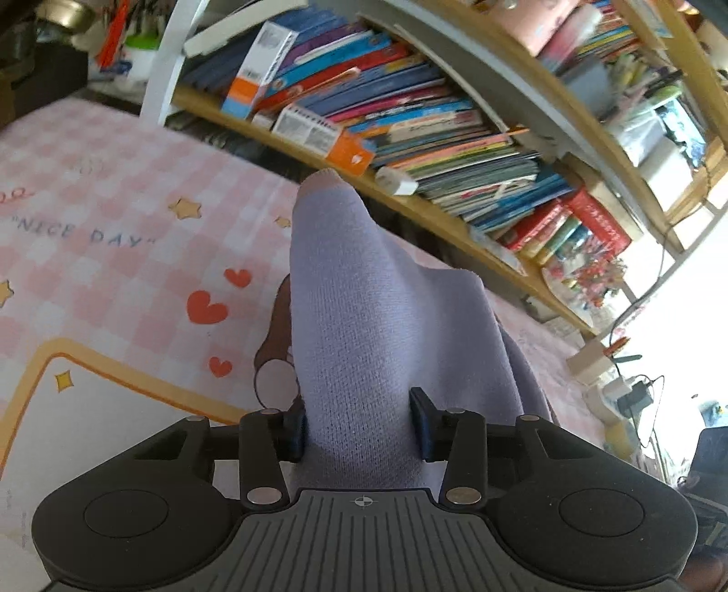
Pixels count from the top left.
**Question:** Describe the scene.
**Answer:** A black gripper holds up a bunched piece of lilac knit fabric over a surface with a pink and white checked cover. Behind it, wooden shelves hold rows of books, small boxes and other clutter. A bright white area is on the right.

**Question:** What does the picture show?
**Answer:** A gripper is holding lilac fabric above a pink checked surface, with shelves of books behind it.

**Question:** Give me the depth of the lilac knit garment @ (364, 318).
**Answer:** Roughly 123 mm.

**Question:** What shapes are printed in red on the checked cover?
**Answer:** Red hearts are printed on it.

